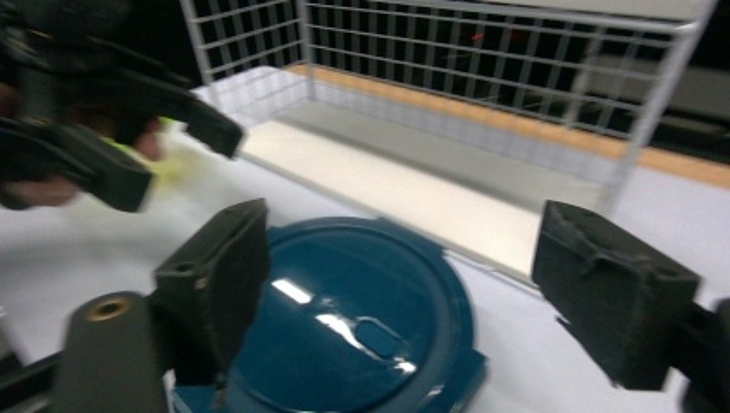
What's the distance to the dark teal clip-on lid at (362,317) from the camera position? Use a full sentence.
The z-distance from the camera to the dark teal clip-on lid at (362,317) is 18.7 cm.
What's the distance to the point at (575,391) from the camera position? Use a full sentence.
The z-distance from the camera to the point at (575,391) is 22.3 cm.
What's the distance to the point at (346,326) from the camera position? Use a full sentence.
The z-distance from the camera to the point at (346,326) is 18.4 cm.
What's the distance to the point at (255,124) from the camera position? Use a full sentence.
The z-distance from the camera to the point at (255,124) is 51.8 cm.
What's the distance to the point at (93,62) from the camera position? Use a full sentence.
The z-distance from the camera to the point at (93,62) is 19.6 cm.
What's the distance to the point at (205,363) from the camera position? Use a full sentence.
The z-distance from the camera to the point at (205,363) is 6.7 cm.
